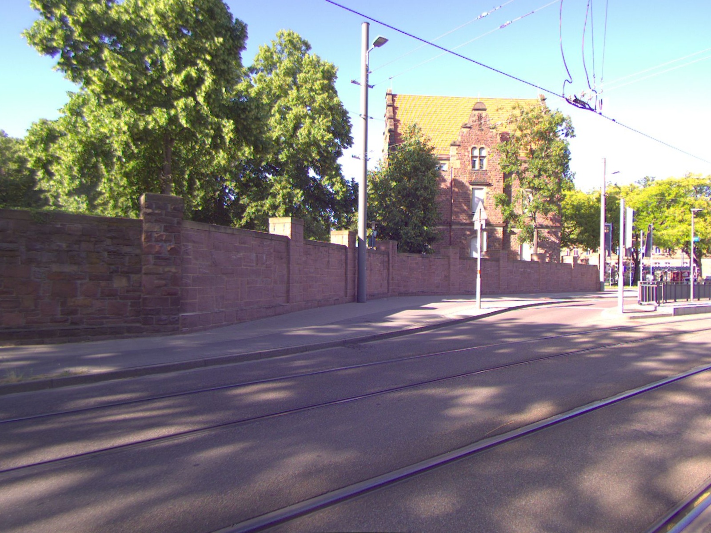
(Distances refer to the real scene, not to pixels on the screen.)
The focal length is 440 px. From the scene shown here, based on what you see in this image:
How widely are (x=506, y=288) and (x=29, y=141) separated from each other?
83.0 feet

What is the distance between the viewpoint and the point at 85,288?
329 inches

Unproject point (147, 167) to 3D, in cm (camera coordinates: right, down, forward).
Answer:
(-912, -417, 1944)

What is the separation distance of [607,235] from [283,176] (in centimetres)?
3209

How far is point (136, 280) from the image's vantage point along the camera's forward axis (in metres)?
8.85

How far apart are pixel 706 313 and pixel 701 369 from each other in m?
12.1

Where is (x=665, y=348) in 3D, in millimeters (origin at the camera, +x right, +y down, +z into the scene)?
(6211, 1578, 8591)

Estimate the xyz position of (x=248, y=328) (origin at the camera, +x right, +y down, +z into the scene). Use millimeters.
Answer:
(-2339, 1316, 9622)

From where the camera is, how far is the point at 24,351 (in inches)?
279

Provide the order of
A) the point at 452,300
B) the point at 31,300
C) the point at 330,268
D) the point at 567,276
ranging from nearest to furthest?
the point at 31,300 → the point at 330,268 → the point at 452,300 → the point at 567,276

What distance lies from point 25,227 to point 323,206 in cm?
2745

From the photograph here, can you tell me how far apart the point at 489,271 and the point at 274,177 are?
16.4 metres

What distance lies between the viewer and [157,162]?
20.0 meters

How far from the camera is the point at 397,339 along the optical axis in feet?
31.1

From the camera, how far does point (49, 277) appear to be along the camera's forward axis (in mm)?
8113

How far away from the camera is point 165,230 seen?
9.02 meters

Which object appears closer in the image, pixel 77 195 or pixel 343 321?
pixel 343 321

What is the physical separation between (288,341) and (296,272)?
5.08m

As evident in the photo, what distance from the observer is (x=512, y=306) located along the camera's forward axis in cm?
1787

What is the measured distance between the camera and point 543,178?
44084 millimetres

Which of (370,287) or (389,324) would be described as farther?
(370,287)

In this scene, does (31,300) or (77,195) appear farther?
(77,195)

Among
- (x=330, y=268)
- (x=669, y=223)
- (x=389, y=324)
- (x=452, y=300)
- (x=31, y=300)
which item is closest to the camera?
(x=31, y=300)
